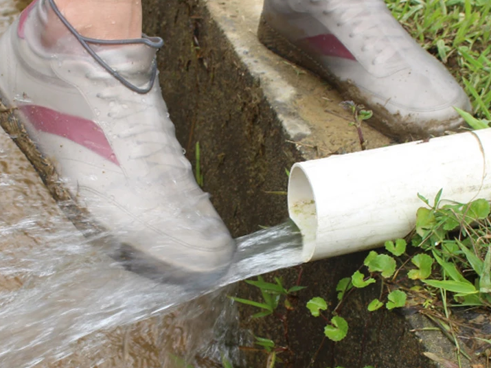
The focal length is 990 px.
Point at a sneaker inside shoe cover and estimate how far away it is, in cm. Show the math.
Position in the image: (104, 144)
Opposite edges: (13, 25), (209, 280)
Apparent size = √((209 − 13)² + (280 − 25)²) = 322 px
Physical size ≈ 26.1 cm
Distance = focal length × physical size ÷ apparent size = 990 × 26.1 ÷ 322 = 80.2 cm
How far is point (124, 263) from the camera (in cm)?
79.0
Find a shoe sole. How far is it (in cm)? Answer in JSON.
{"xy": [67, 199], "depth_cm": 79.0}
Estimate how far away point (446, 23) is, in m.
1.010
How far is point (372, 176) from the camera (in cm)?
72.6
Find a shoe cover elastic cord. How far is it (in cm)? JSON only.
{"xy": [93, 54], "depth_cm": 79.4}
